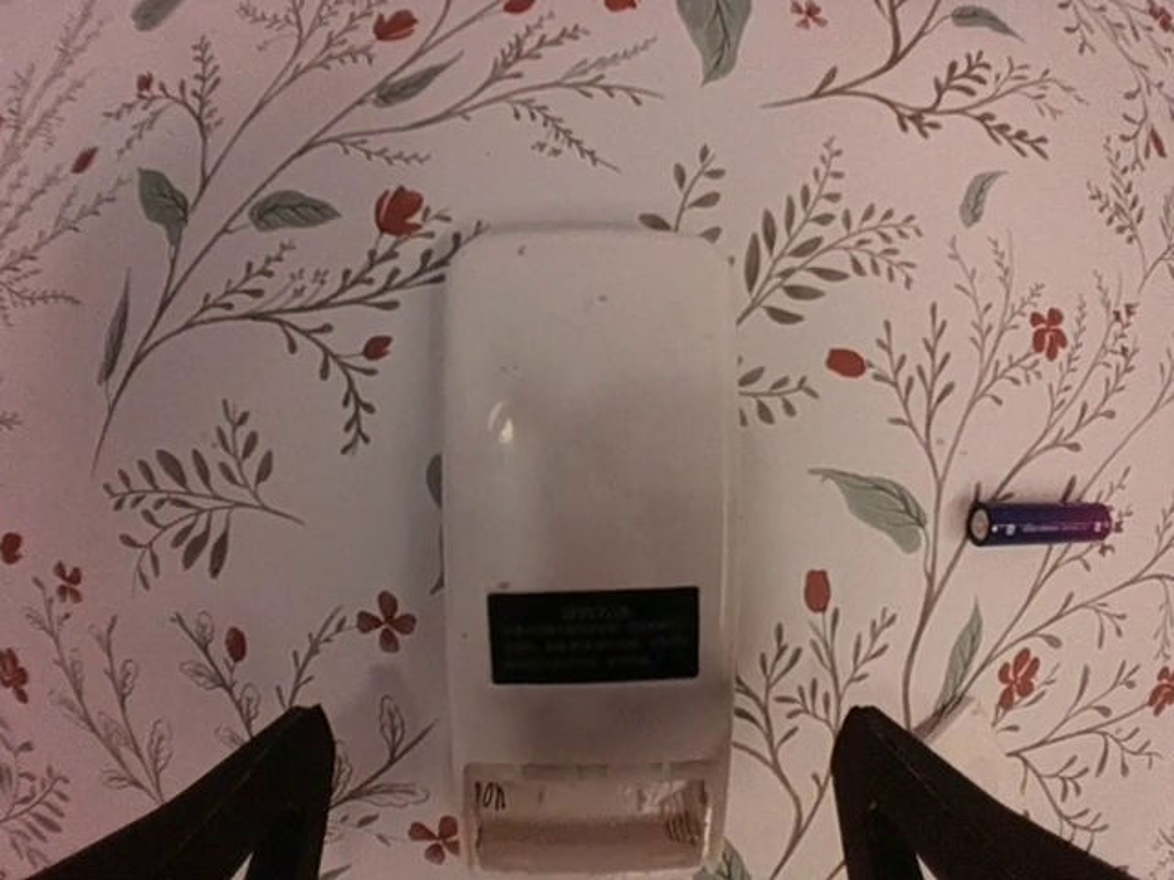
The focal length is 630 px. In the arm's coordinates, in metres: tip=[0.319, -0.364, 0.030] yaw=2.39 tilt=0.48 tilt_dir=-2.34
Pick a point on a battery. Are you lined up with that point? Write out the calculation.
Battery: at (993, 523)
Spot straight below the gripper: (583, 724)
Error right in the picture ≈ 0.090 m
Error up in the picture ≈ 0.034 m
Picture right, in the arm's axes = (cos(yaw), sin(yaw)) = (cos(2.39), sin(2.39)) = (-0.731, 0.683)
Picture up, in the arm's axes = (-sin(yaw), cos(yaw)) = (-0.683, -0.731)
Move = error right · picture right + error up · picture up = 0.090 · (-0.731, 0.683) + 0.034 · (-0.683, -0.731) = (-0.089, 0.037) m
Target = tip + move = (0.319, -0.364) + (-0.089, 0.037) = (0.230, -0.327) m
Distance to move = √((-0.089)² + 0.037²) = 0.096 m
Lined up (within 0.02 m)? 0.096 ≥ 0.02, so no
